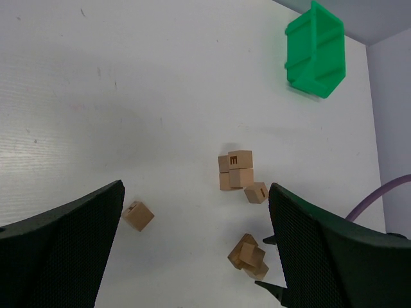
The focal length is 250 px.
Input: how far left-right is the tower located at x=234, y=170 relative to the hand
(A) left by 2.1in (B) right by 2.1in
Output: (B)
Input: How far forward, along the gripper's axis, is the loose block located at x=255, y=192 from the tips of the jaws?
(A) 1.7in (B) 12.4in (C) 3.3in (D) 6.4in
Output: (D)
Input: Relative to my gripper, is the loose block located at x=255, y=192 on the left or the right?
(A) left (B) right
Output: (B)
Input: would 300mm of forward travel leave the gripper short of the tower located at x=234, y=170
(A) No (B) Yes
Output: (A)
